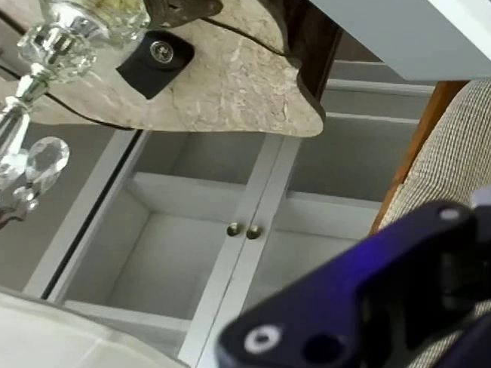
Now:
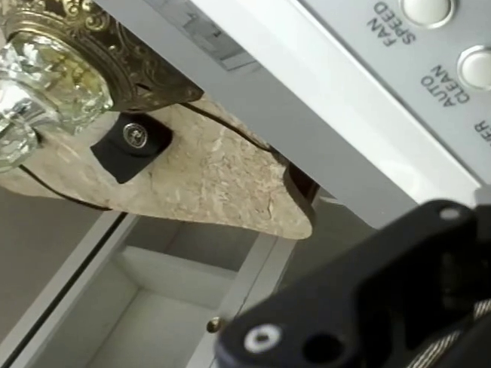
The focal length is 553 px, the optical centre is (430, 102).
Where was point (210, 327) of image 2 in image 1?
[230, 232]
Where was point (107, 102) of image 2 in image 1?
[145, 19]
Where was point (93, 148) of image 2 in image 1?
[119, 69]
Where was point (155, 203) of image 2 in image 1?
[176, 117]
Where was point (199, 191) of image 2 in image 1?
[218, 101]
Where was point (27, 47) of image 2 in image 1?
out of view
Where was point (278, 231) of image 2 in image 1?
[292, 131]
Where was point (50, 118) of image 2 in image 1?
[102, 34]
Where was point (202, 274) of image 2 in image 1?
[212, 190]
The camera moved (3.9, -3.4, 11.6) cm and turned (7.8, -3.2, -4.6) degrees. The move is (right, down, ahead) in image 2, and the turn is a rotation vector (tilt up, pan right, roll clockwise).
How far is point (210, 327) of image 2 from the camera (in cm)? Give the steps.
Same point in image 1: (230, 232)
Lens distortion: small
With the camera's turn undone = (230, 232) rotated by (-7.8, 3.2, 4.6) degrees = (244, 295)
Shift in x = 244 - 210 = 34 px
Pixels from centre = 244 - 430 = -186 px
Depth = (focal length · move right - pixels from centre · move ahead) / shift = (553 · 3.9 - (-186) · 11.6) / 34 = (2156.7 - (-2157.6)) / 34 = 4314.3 / 34 = 126.9 cm
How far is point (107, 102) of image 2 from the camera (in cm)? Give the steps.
Same point in image 1: (145, 19)
Lens distortion: small
With the camera's turn undone = (145, 19) rotated by (-7.8, 3.2, 4.6) degrees = (191, 76)
Shift in x = 191 - 107 = 84 px
Pixels from centre = 191 - 430 = -239 px
Depth = (focal length · move right - pixels from centre · move ahead) / shift = (553 · 3.9 - (-239) · 11.6) / 84 = (2156.7 - (-2772.4)) / 84 = 4929.1 / 84 = 58.7 cm
